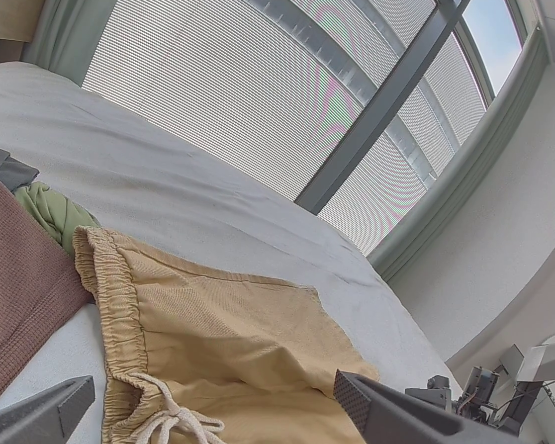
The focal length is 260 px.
From the camera's viewpoint, the closer of the spot at 5,248 and the spot at 333,36 is the spot at 5,248.
In camera coordinates, the spot at 78,269 has a depth of 169 millimeters.
Comparing the spot at 1,370 with the spot at 293,246, the nearer to the camera is the spot at 1,370.
From the viewpoint of this photo, the spot at 394,347 is 656 millimeters away.
